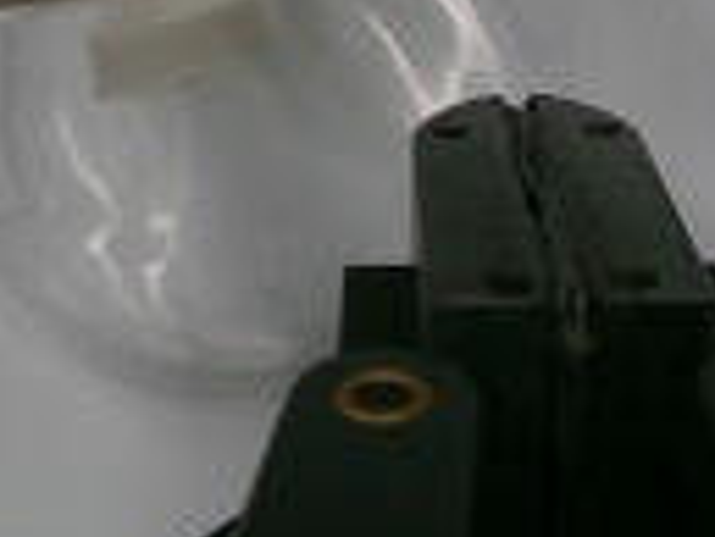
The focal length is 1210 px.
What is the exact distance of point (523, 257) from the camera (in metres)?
0.083

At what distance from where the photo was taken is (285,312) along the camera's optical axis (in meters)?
0.133

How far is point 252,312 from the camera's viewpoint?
136 mm

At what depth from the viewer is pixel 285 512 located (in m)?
0.063

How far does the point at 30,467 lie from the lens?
5.54 inches

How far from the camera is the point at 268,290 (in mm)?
136

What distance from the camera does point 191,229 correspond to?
0.469 feet

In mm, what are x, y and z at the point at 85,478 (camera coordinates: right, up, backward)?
(-30, -23, -139)

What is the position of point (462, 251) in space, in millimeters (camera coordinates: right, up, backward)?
(7, 1, -84)

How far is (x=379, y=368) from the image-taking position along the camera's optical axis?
7.5 centimetres

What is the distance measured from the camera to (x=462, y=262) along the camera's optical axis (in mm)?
82

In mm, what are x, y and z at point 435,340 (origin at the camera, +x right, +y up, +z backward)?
(5, -4, -79)
